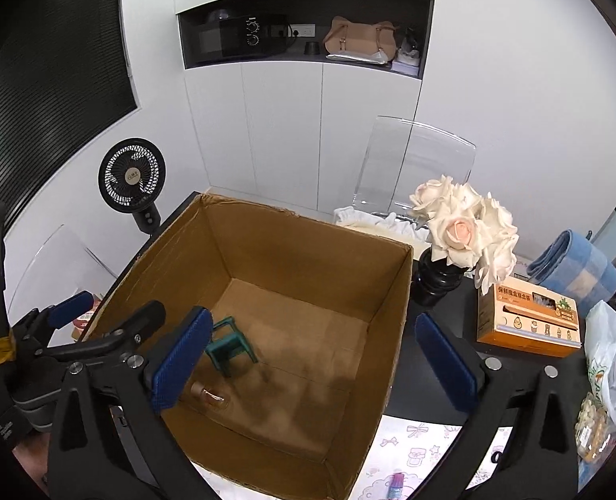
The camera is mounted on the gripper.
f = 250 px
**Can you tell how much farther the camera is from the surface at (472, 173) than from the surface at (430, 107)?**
13.0 cm

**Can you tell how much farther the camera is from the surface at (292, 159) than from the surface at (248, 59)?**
35.1 cm

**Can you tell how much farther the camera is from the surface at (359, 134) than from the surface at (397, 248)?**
78.4 cm

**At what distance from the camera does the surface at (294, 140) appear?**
118.9 cm

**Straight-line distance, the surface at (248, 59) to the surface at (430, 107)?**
91.5 cm

